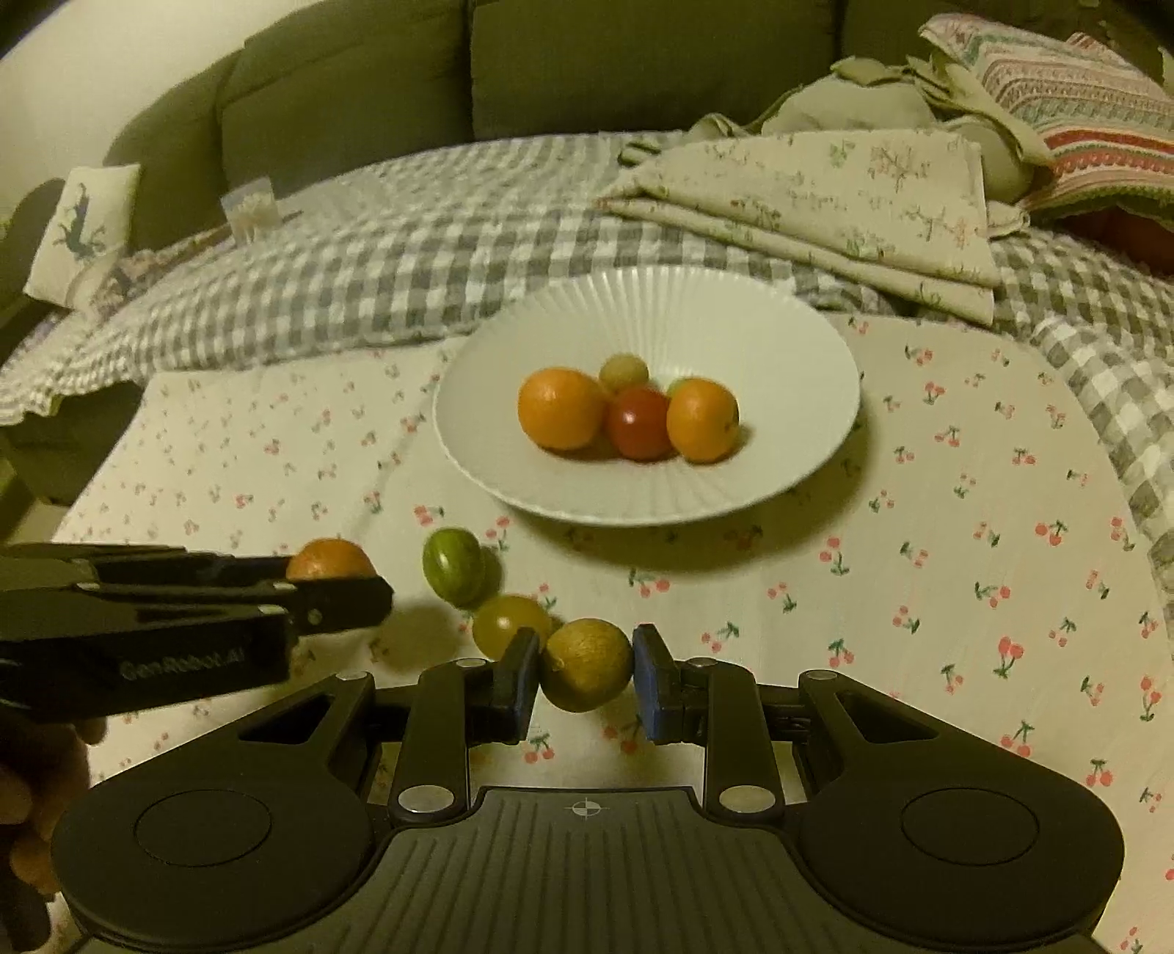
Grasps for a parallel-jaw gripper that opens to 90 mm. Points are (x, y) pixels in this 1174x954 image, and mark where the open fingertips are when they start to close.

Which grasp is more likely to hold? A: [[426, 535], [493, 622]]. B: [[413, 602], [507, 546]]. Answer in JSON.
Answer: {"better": "A", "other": "blocked"}

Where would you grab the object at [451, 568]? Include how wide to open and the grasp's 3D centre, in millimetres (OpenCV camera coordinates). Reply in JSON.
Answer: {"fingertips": [[433, 525], [495, 626]], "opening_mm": 69, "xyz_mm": [-57, 28, 239]}

